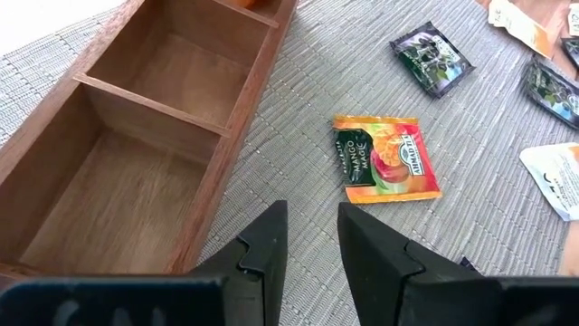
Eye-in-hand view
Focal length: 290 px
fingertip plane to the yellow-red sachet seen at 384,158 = 3.8in
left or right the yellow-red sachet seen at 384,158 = right
